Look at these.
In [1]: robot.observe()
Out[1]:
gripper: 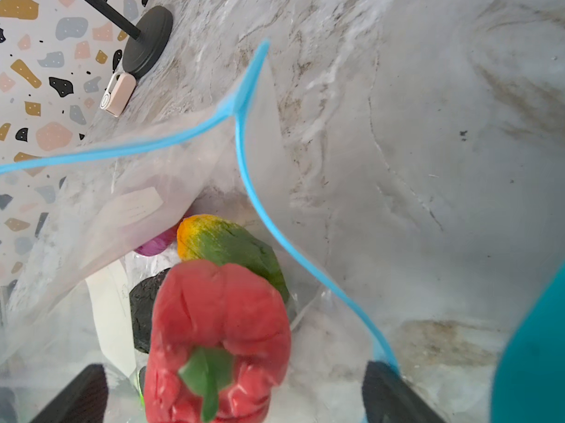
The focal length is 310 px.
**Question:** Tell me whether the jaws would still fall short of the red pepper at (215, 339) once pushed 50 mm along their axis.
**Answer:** no

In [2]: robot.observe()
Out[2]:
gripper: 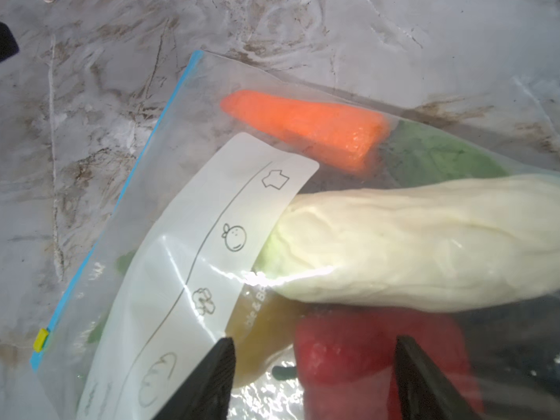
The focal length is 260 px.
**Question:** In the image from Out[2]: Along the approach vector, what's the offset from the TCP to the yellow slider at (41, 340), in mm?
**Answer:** 80 mm

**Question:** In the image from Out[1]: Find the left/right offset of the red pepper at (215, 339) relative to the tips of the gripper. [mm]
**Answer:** left 7 mm

